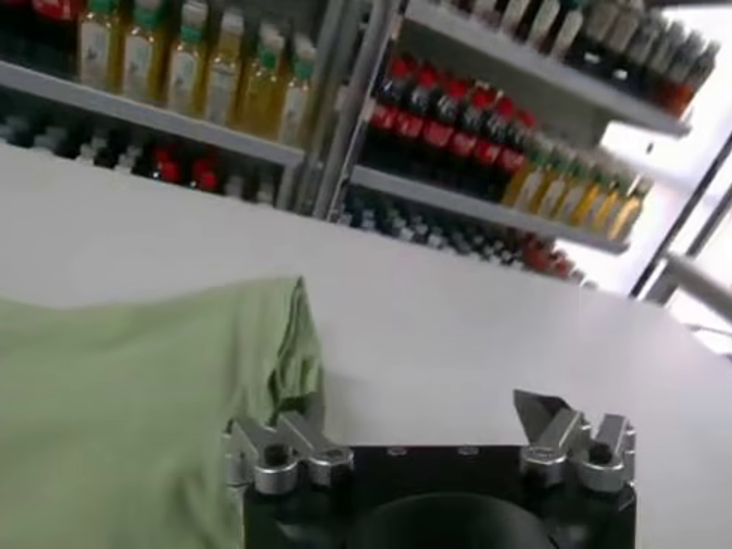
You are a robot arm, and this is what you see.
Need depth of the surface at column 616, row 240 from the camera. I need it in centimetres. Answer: 138.6 cm
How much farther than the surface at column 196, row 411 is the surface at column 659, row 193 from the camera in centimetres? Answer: 180.1 cm
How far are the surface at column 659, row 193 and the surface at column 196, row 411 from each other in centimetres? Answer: 230.0 cm
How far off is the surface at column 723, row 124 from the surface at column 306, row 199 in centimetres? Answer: 192.3 cm
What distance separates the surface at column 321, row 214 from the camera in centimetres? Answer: 101.4 cm
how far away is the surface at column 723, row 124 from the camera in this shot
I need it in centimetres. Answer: 196.3 cm
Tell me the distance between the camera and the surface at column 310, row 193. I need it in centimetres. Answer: 101.9 cm
